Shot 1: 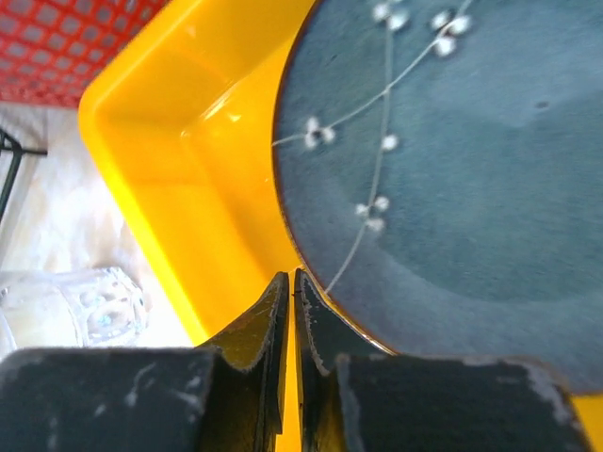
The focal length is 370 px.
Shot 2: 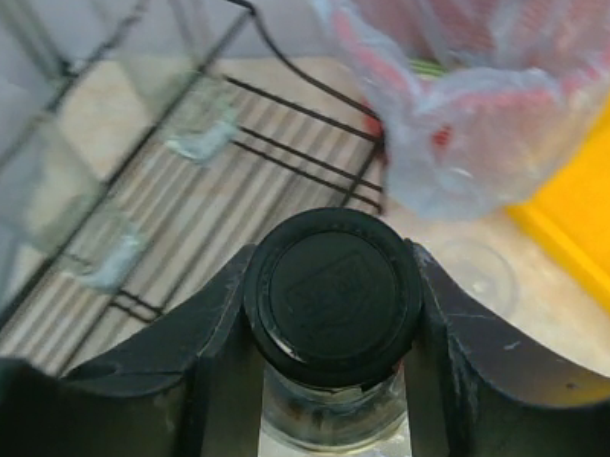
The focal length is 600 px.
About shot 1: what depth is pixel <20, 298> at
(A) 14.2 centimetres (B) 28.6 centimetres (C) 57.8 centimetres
(B) 28.6 centimetres
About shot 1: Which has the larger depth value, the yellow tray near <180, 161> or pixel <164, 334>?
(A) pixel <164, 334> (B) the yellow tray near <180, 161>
(A) pixel <164, 334>
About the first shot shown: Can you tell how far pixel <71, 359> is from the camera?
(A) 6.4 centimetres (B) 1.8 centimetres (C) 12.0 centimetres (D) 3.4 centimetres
(D) 3.4 centimetres
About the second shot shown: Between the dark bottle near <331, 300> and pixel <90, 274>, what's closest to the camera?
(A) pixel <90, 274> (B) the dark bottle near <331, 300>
(B) the dark bottle near <331, 300>
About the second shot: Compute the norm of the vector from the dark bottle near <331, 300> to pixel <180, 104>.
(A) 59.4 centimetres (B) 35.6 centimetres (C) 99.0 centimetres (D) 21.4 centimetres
(B) 35.6 centimetres
